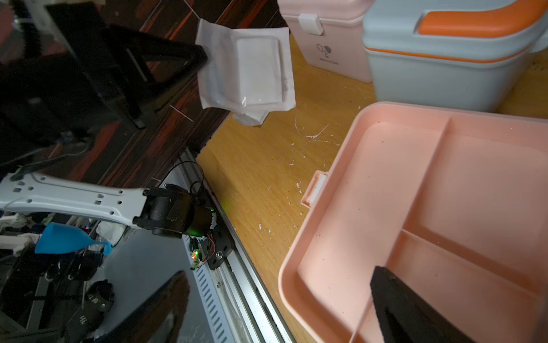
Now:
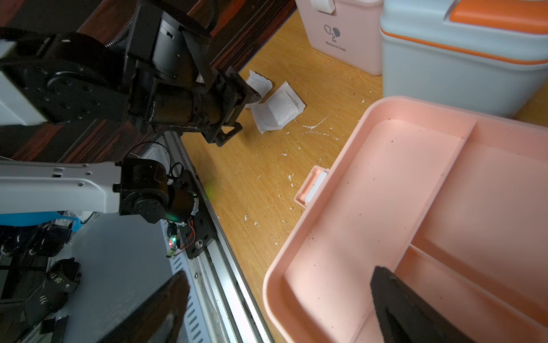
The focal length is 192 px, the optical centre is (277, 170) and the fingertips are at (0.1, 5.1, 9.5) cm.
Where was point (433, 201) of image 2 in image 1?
[420, 190]
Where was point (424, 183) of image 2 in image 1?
[412, 175]
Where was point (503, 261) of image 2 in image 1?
[486, 235]
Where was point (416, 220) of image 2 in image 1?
[408, 209]
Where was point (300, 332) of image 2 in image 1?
[315, 319]
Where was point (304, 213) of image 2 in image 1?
[309, 213]
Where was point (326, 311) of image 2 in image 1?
[337, 298]
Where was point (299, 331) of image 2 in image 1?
[314, 318]
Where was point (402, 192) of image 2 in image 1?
[394, 185]
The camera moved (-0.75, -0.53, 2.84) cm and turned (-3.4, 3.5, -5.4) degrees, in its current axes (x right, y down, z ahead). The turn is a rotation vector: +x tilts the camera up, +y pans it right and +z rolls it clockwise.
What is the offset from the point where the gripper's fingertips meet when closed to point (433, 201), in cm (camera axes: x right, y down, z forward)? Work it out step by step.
Match in image 1: (420, 190)
Lens distortion: small
With the camera's turn undone = (420, 190) rotated by (3.4, -3.5, 5.4) degrees = (400, 190)
Disparity in x = 400 - 433 = -33 px
Pixels from centre = 400 - 277 = 123 px
Depth = (focal length * move right - pixels from centre * move ahead) / disparity = (192 * (-0.75) - 123 * 2.84) / (-33) = (-144 - 349.32) / (-33) = -493.32 / (-33) = 14.9 cm
Right of the camera = (x - centre x) * depth / focal length = (433 - 277) * 14.9 / 192 = 12.1 cm
Down from the camera = (y - centre y) * depth / focal length = (201 - 170) * 14.9 / 192 = 2.4 cm
Offset = (right, down, depth) - fingertips = (12.1, 2.4, 14.9) - (0.1, 5.1, 9.5) = (12.0, -2.7, 5.4) cm
Would closing now pinch that exact spot? no
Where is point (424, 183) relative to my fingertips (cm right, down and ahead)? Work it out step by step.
Match in image 1: (412, 175)
Lens distortion: small
With the camera's turn undone = (412, 175) rotated by (3.4, -3.5, 5.4) degrees = (394, 175)
Disparity in x = 394 - 424 = -30 px
Pixels from centre = 394 - 277 = 117 px
Depth = (focal length * move right - pixels from centre * move ahead) / disparity = (192 * (-0.75) - 117 * 2.84) / (-30) = (-144 - 332.28) / (-30) = -476.28 / (-30) = 15.9 cm
Right of the camera = (x - centre x) * depth / focal length = (424 - 277) * 15.9 / 192 = 12.2 cm
Down from the camera = (y - centre y) * depth / focal length = (183 - 170) * 15.9 / 192 = 1.1 cm
Offset = (right, down, depth) - fingertips = (12.2, 1.1, 15.9) - (0.1, 5.1, 9.5) = (12.1, -4.0, 6.4) cm
Would closing now pinch that exact spot? no
